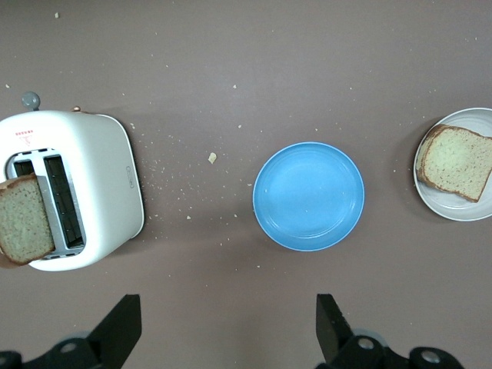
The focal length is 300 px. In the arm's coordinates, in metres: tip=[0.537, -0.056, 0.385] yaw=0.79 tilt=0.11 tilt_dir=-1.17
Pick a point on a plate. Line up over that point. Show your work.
Plate: at (308, 191)
Where the gripper would land: (251, 181)
Error right in the image ≈ 0.105 m
Error up in the image ≈ -0.019 m
Image right, in the arm's axes = (cos(yaw), sin(yaw)) = (cos(0.79), sin(0.79)) = (0.704, 0.710)
Image up, in the arm's axes = (-sin(yaw), cos(yaw)) = (-0.710, 0.704)
Move = error right · image right + error up · image up = 0.105 · (0.704, 0.710) + (-0.019) · (-0.710, 0.704) = (0.087, 0.061) m
Goal = tip + move = (0.537, -0.056) + (0.087, 0.061) = (0.624, 0.005) m
Distance to move = √(0.087² + 0.061²) = 0.106 m
Lined up to begin with (within 0.02 m)? 0.106 ≥ 0.02, so no
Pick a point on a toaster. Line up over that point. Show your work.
Toaster: at (79, 155)
Where the gripper would land: (251, 181)
Error right in the image ≈ -0.221 m
Error up in the image ≈ 0.065 m
Image right, in the arm's axes = (cos(yaw), sin(yaw)) = (cos(0.79), sin(0.79)) = (0.704, 0.710)
Image up, in the arm's axes = (-sin(yaw), cos(yaw)) = (-0.710, 0.704)
Move = error right · image right + error up · image up = -0.221 · (0.704, 0.710) + 0.065 · (-0.710, 0.704) = (-0.202, -0.111) m
Goal = tip + move = (0.537, -0.056) + (-0.202, -0.111) = (0.335, -0.167) m
Distance to move = √((-0.202)² + (-0.111)²) = 0.230 m
Lined up to begin with (within 0.02 m)? 0.230 ≥ 0.02, so no
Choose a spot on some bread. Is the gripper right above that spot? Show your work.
Bread: at (26, 238)
Where the gripper would land: (251, 181)
Error right in the image ≈ -0.279 m
Error up in the image ≈ -0.035 m
Image right, in the arm's axes = (cos(yaw), sin(yaw)) = (cos(0.79), sin(0.79)) = (0.704, 0.710)
Image up, in the arm's axes = (-sin(yaw), cos(yaw)) = (-0.710, 0.704)
Move = error right · image right + error up · image up = -0.279 · (0.704, 0.710) + (-0.035) · (-0.710, 0.704) = (-0.172, -0.223) m
Goal = tip + move = (0.537, -0.056) + (-0.172, -0.223) = (0.365, -0.279) m
Distance to move = √((-0.172)² + (-0.223)²) = 0.282 m
Lined up (within 0.02 m)? 0.282 ≥ 0.02, so no
